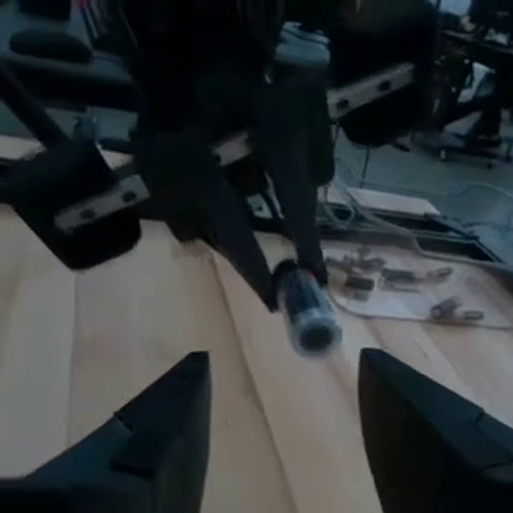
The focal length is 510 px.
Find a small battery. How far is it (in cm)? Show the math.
Pixel: (304, 304)
Edge pixels: (284, 316), (326, 299)
Apparent size = √((326 − 284)² + (316 − 299)²) = 45 px
Actual size ≈ 1.3 cm
Depth = focal length × actual size ÷ apparent size = 510 × 1.3 ÷ 45 = 14.7 cm
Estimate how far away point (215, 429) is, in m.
0.35
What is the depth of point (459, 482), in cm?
6.4
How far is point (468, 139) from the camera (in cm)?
446.8
